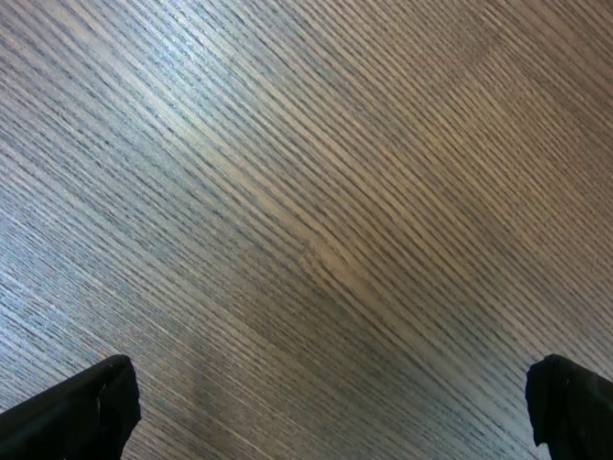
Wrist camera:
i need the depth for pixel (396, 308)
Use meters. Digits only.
0.140
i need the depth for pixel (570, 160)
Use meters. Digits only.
0.139
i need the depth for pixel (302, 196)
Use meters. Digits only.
0.137
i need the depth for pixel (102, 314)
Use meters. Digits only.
0.138
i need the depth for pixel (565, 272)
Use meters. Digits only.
0.141
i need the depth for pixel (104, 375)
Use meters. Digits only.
0.087
